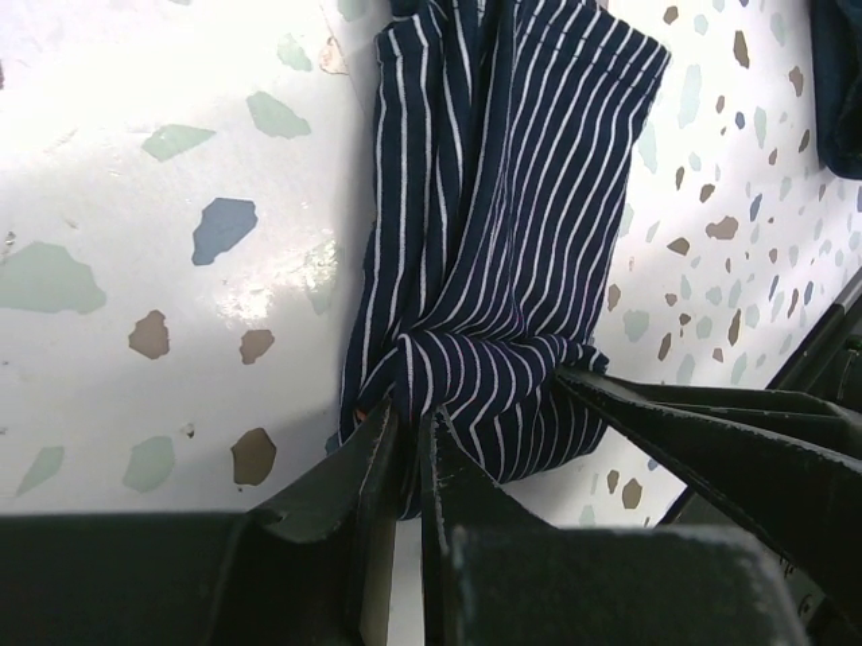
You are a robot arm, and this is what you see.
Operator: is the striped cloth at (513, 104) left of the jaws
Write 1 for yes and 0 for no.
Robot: 0
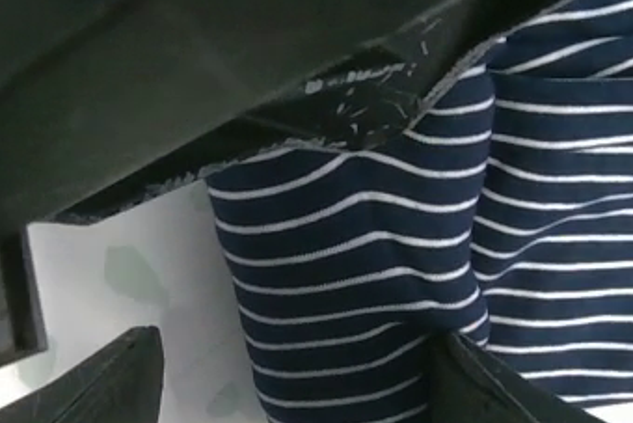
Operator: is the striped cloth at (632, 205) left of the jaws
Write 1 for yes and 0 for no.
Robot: 0
